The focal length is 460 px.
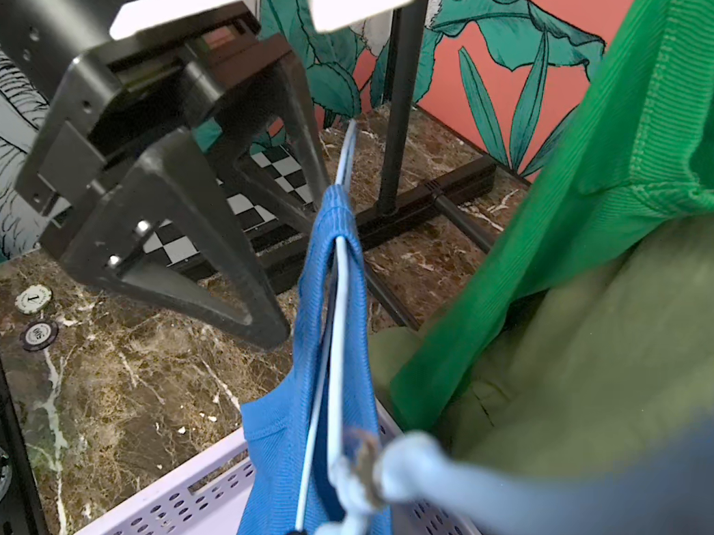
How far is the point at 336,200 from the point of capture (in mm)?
159

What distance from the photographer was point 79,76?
0.375 feet

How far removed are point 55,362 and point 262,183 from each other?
15.72 inches

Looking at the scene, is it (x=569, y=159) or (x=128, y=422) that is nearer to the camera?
(x=569, y=159)

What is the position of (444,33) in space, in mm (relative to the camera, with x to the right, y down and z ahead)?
(134, -344, 753)

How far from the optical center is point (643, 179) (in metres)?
0.197

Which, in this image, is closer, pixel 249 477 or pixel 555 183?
pixel 555 183

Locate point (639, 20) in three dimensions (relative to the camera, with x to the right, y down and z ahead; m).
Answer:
(0.097, -0.080, 0.173)

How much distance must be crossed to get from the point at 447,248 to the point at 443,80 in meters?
0.328

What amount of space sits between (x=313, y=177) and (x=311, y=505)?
12.5 cm

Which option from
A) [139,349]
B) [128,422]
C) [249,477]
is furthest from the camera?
[139,349]

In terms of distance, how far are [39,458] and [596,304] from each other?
485 millimetres

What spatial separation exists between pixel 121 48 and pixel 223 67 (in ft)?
0.115

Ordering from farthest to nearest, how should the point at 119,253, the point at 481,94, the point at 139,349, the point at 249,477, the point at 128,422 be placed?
the point at 481,94 → the point at 139,349 → the point at 128,422 → the point at 249,477 → the point at 119,253

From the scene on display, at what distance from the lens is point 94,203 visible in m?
0.128

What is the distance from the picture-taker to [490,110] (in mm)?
748

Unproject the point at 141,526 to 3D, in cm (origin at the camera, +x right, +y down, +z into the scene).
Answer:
(-16.3, 18.2, 32.6)

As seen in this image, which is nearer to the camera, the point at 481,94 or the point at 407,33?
the point at 407,33

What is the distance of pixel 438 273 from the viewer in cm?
57.6

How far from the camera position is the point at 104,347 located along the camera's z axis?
0.478m

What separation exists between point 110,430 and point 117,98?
399mm

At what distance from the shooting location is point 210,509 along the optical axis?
0.374 meters

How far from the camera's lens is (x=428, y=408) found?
14.82 inches
